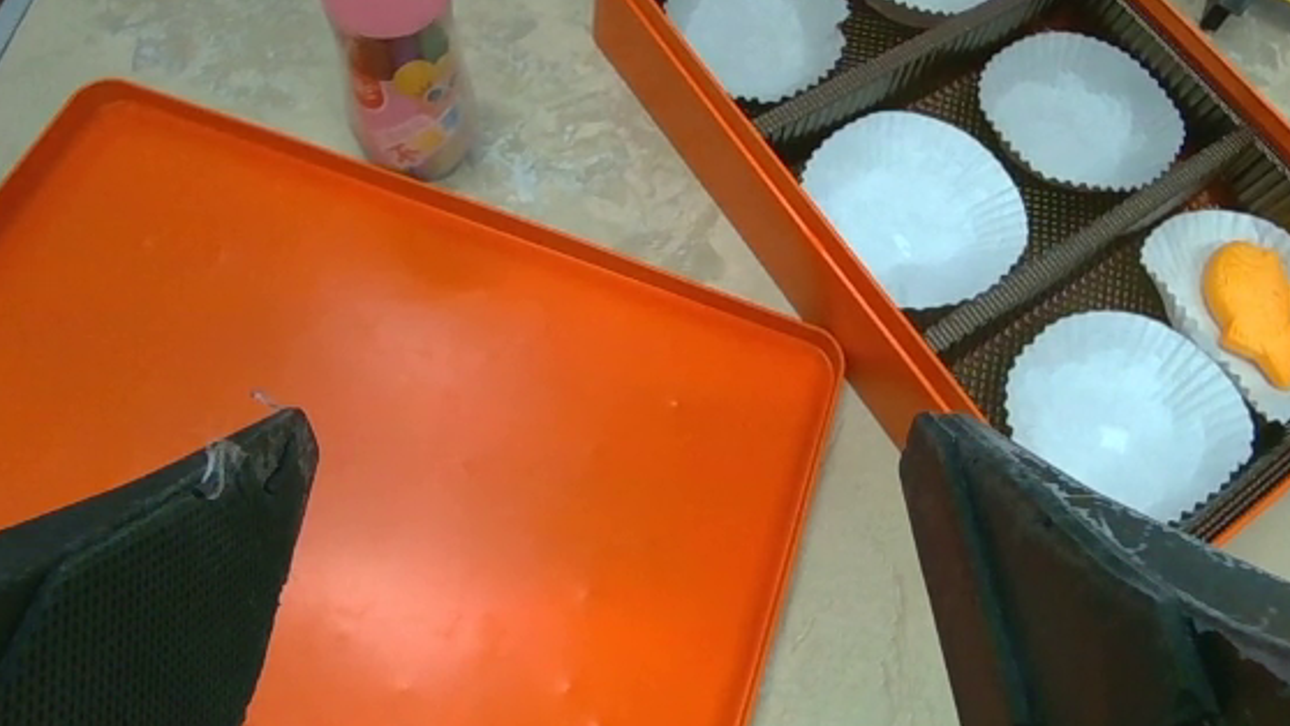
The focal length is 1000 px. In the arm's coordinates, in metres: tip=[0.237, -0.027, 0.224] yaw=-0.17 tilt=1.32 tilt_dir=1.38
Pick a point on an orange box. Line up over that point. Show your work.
Orange box: at (740, 188)
Spot straight below the gripper: (593, 633)
Offset right in the image ≈ 0.049 m
Offset up in the image ≈ 0.163 m
Image right, in the arm's axes = (cos(yaw), sin(yaw)) = (cos(-0.17), sin(-0.17)) = (0.986, -0.169)
Image up, in the arm's axes = (-sin(yaw), cos(yaw)) = (0.169, 0.986)
Move = offset right · image right + offset up · image up = 0.049 · (0.986, -0.169) + 0.163 · (0.169, 0.986) = (0.076, 0.152) m
Goal = tip + move = (0.237, -0.027) + (0.076, 0.152) = (0.313, 0.125) m
Length of the move = √(0.076² + 0.152²) = 0.170 m
Lined up to begin with (within 0.02 m)? 0.170 ≥ 0.02, so no
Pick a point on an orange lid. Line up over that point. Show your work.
Orange lid: at (382, 396)
Spot straight below the gripper: (593, 633)
Offset right in the image ≈ -0.081 m
Offset up in the image ≈ 0.080 m
Image right, in the arm's axes = (cos(yaw), sin(yaw)) = (cos(-0.17), sin(-0.17)) = (0.986, -0.169)
Image up, in the arm's axes = (-sin(yaw), cos(yaw)) = (0.169, 0.986)
Move = offset right · image right + offset up · image up = -0.081 · (0.986, -0.169) + 0.080 · (0.169, 0.986) = (-0.066, 0.093) m
Goal = tip + move = (0.237, -0.027) + (-0.066, 0.093) = (0.171, 0.066) m
Length of the move = √((-0.066)² + 0.093²) = 0.114 m
Lined up to begin with (within 0.02 m)? 0.114 ≥ 0.02, so no
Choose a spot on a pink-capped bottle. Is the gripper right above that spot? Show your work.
Pink-capped bottle: at (394, 26)
Spot straight below the gripper: (593, 633)
Offset right in the image ≈ -0.075 m
Offset up in the image ≈ 0.169 m
Image right, in the arm's axes = (cos(yaw), sin(yaw)) = (cos(-0.17), sin(-0.17)) = (0.986, -0.169)
Image up, in the arm's axes = (-sin(yaw), cos(yaw)) = (0.169, 0.986)
Move = offset right · image right + offset up · image up = -0.075 · (0.986, -0.169) + 0.169 · (0.169, 0.986) = (-0.045, 0.179) m
Goal = tip + move = (0.237, -0.027) + (-0.045, 0.179) = (0.192, 0.152) m
Length of the move = √((-0.045)² + 0.179²) = 0.185 m
Lined up (within 0.02 m)? 0.185 ≥ 0.02, so no
